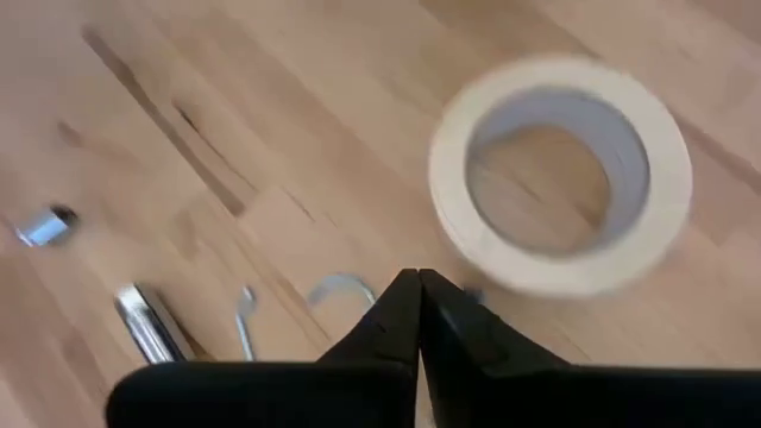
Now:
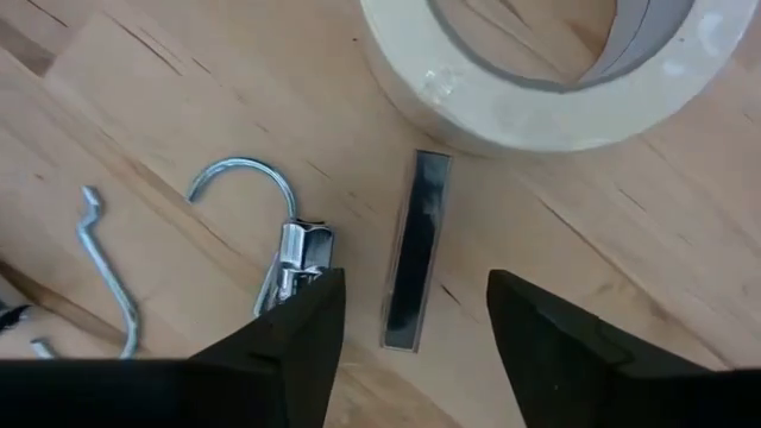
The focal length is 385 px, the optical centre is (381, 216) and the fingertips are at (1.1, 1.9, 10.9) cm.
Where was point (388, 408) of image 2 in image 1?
out of view
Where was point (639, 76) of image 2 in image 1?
[615, 247]
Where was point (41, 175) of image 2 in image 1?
[223, 280]
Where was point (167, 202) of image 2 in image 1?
[294, 305]
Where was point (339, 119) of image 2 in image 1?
[411, 256]
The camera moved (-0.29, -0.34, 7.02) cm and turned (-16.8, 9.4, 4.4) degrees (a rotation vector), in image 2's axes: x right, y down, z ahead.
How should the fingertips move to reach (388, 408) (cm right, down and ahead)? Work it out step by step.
In image 1: out of view, so can't triangulate
Depth ≈ 15.4 cm
Right of the camera = (x − centre x) × depth ÷ focal length = (388 − 381) × 15.4 ÷ 385 = 0.3 cm
Down from the camera = (y − centre y) × depth ÷ focal length = (408 − 216) × 15.4 ÷ 385 = 7.7 cm
From the fingertips = (right, down, depth) − fingertips = (0.3, 7.7, 15.4) − (1.1, 1.9, 10.9) = (-0.8, 5.8, 4.5) cm
Would the fingertips close on that exact spot? no
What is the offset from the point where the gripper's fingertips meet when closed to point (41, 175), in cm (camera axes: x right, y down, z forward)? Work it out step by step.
In image 1: (223, 280)
Lens distortion: small
With the camera's turn undone = (223, 280) rotated by (16.8, -9.4, -4.4) degrees = (147, 182)
Shift in x = 147 − 41 = 106 px
Pixels from centre = 147 − 381 = -234 px
Depth = (focal length × move right − pixels from centre × move ahead) ÷ shift = (385 × (-0.29) − (-234) × 7.02) ÷ 106 = (-111.65 − (-1642.68)) ÷ 106 = 1531.03 ÷ 106 = 14.4 cm
Right of the camera ≈ -12.9 cm
Down from the camera ≈ -1.5 cm
From the fingertips = (right, down, depth) − fingertips = (-12.9, -1.5, 14.4) − (1.1, 1.9, 10.9) = (-14.0, -3.4, 3.5) cm
Would the fingertips close on that exact spot? no
